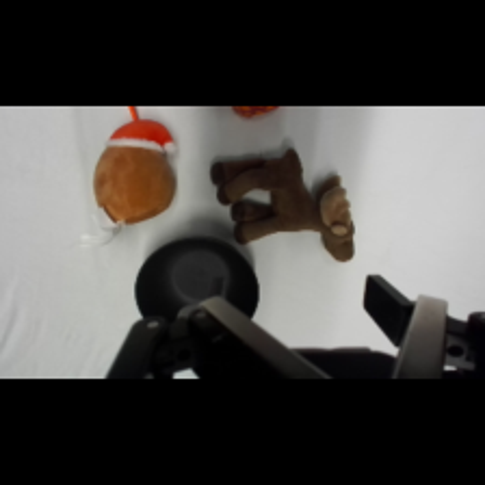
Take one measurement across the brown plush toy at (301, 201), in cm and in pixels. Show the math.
Physical size ≈ 18.4 cm
Opposite edges: (216, 186), (348, 210)
Size in pixels = √((348 − 216)² + (210 − 186)²) = 134 px
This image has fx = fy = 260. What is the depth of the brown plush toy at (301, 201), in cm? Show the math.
Depth = focal length × physical size / size in pixels = 260 × 18.4 / 134 = 35.7 cm
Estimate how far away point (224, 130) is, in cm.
36.2
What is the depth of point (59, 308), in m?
0.427
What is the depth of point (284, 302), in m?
0.460
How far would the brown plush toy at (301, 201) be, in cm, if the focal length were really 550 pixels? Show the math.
Depth = focal length × physical size / size in pixels = 550 × 18.4 / 134 = 75.5 cm
